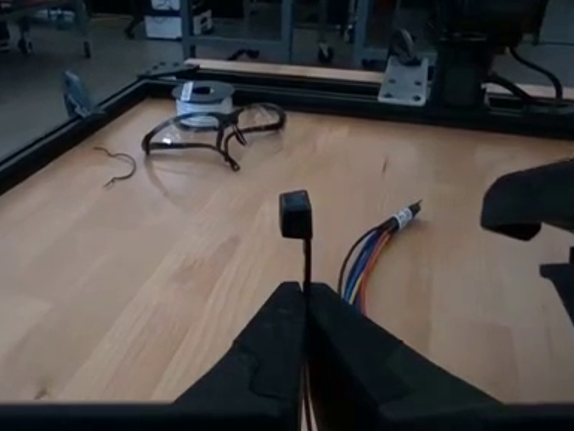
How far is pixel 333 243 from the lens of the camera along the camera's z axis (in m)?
0.345

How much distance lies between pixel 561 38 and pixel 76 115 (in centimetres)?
423.7

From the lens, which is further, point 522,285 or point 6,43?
point 6,43

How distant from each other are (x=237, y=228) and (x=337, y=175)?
0.120 m

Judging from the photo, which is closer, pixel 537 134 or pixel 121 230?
pixel 121 230

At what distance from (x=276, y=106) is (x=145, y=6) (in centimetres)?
441.8

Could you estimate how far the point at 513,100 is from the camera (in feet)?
1.762

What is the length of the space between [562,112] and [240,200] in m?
0.353

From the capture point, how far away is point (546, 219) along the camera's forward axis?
16.8 cm

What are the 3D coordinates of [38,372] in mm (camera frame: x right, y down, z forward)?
(-129, 81, 242)

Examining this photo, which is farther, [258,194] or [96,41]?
[96,41]

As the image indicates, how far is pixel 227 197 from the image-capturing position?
1.304ft

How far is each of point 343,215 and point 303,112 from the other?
220mm

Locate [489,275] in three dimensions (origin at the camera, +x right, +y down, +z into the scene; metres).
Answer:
(0.131, 0.039, 0.319)

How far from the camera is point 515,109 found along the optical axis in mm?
525

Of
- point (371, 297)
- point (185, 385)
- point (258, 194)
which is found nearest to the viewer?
point (185, 385)

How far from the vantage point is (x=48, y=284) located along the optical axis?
301 millimetres

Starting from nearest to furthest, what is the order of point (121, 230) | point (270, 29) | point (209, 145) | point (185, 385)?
1. point (185, 385)
2. point (121, 230)
3. point (209, 145)
4. point (270, 29)

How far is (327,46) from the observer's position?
3415 mm

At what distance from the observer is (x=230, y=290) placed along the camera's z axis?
30.1 centimetres

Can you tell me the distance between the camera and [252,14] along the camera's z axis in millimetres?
3584

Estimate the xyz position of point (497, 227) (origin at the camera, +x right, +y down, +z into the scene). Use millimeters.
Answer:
(80, 5, 188)

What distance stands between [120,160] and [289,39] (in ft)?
8.369
